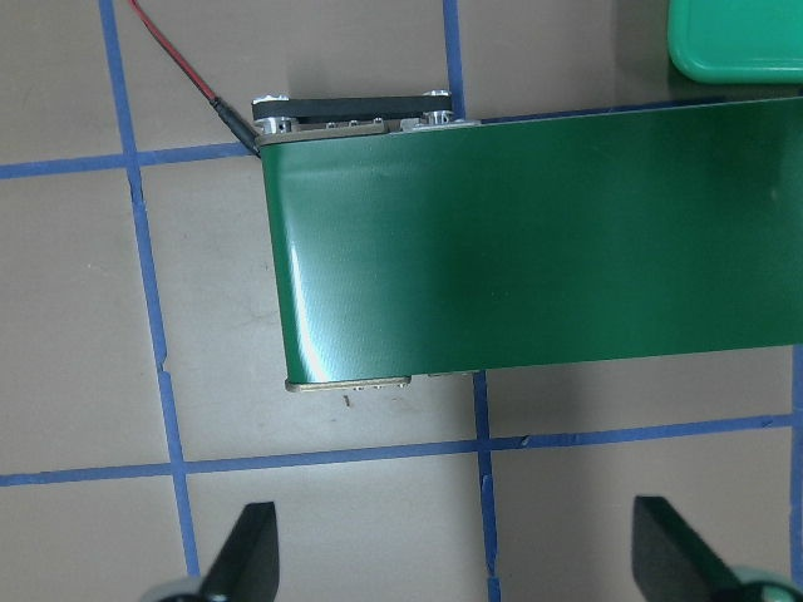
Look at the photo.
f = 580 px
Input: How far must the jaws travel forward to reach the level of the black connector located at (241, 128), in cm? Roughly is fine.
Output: 27
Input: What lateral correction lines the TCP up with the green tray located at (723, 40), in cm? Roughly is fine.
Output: right by 20
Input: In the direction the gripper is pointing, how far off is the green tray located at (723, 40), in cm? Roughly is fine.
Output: 27
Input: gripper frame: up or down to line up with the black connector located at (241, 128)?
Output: up
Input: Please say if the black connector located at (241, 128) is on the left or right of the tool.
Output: left
